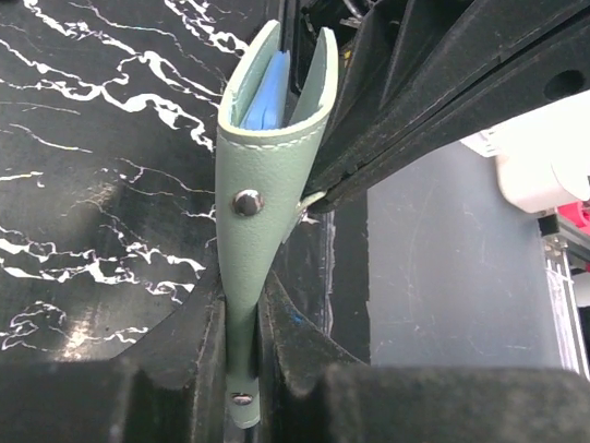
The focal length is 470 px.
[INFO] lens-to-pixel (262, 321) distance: 9.9 cm
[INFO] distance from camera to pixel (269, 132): 8.8 cm
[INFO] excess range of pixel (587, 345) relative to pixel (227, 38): 53.9 cm
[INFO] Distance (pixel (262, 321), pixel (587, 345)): 108.0 cm
